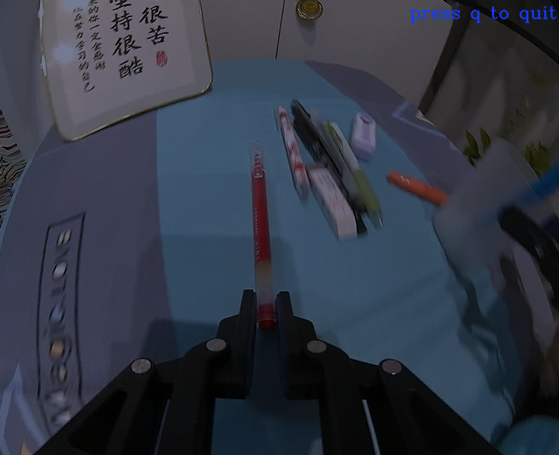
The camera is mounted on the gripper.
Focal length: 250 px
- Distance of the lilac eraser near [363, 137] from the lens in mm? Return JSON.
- {"result_mm": 218}
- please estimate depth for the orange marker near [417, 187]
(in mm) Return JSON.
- {"result_mm": 197}
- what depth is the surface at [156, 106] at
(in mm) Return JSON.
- {"result_mm": 223}
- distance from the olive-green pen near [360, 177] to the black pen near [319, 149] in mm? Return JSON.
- {"result_mm": 42}
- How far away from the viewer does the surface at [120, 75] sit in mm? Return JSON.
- {"result_mm": 181}
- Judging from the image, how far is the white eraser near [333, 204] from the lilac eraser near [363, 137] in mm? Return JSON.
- {"result_mm": 102}
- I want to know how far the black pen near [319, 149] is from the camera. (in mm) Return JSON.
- {"result_mm": 201}
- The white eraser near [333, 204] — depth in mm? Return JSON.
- {"result_mm": 163}
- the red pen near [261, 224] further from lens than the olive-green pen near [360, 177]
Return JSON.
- {"result": false}
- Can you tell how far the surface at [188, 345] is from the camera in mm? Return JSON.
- {"result_mm": 107}
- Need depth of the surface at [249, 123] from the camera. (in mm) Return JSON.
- {"result_mm": 224}
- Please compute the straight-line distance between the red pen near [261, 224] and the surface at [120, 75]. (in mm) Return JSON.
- {"result_mm": 229}
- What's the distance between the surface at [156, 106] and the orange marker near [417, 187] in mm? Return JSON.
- {"result_mm": 281}
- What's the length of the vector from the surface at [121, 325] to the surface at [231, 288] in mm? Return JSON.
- {"result_mm": 68}
